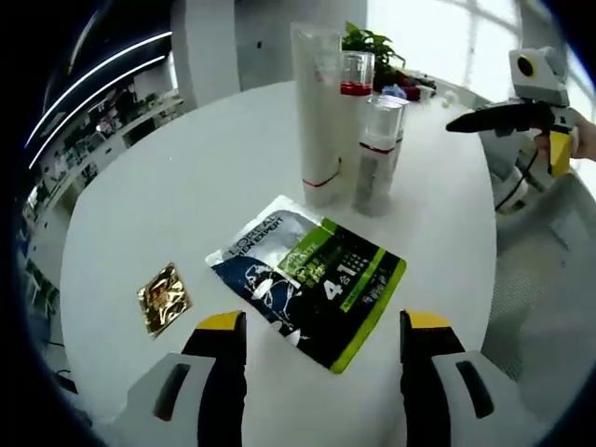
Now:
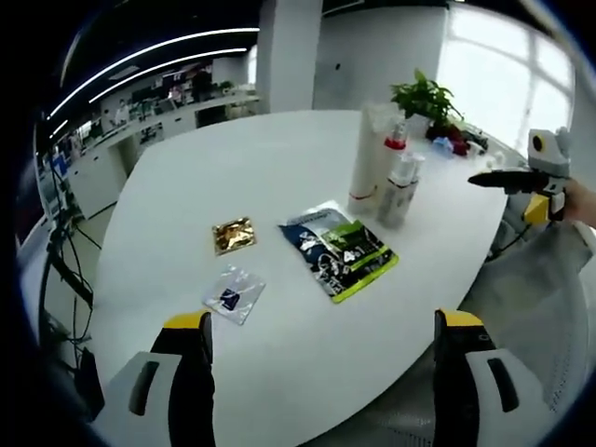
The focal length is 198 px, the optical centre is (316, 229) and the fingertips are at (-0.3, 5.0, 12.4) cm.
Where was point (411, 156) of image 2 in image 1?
[388, 102]
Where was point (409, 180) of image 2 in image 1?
[394, 138]
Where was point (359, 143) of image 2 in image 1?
[301, 109]
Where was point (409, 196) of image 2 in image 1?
[393, 164]
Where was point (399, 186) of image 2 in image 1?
[381, 151]
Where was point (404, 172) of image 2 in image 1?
[385, 128]
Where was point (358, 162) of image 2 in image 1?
[304, 132]
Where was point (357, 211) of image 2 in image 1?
[321, 203]
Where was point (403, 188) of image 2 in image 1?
[389, 153]
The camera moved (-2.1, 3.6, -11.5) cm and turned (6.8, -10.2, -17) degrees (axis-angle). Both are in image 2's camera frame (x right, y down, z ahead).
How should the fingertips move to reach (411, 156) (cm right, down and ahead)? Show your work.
Same point in image 1: (388, 102)
Lens distortion: large, but it has little effect on this depth
Without the rotation = (388, 102) rotated by (-6.8, 10.2, 17) degrees = (458, 154)
Disparity in x = 458 - 411 = 47 px
Pixels from centre = 458 - 316 = 142 px
Depth = (focal length × move right - pixels from centre × move ahead) / disparity = (198 × (-2.1) - 142 × (-11.5)) / 47 = (-415.8 - (-1633)) / 47 = 1217.2 / 47 = 25.9 cm
Right of the camera ≈ 14.2 cm
Down from the camera ≈ -11.0 cm
Offset = (right, down, depth) - fingertips = (14.2, -11.0, 25.9) - (-0.3, 5.0, 12.4) = (14.5, -16.0, 13.5) cm
Between the fingers? no
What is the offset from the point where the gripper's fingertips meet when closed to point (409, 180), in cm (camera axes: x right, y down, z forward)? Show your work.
Same point in image 1: (394, 138)
Lens distortion: large, but it has little effect on this depth
Without the rotation = (394, 138) rotated by (-6.8, 10.2, 17) degrees = (456, 190)
Disparity in x = 456 - 409 = 47 px
Pixels from centre = 456 - 316 = 140 px
Depth = (focal length × move right - pixels from centre × move ahead) / disparity = (198 × (-2.1) - 140 × (-11.5)) / 47 = (-415.8 - (-1610)) / 47 = 1194.2 / 47 = 25.4 cm
Right of the camera ≈ 13.2 cm
Down from the camera ≈ -7.0 cm
Offset = (right, down, depth) - fingertips = (13.2, -7.0, 25.4) - (-0.3, 5.0, 12.4) = (13.5, -12.0, 13.0) cm
Between the fingers? no
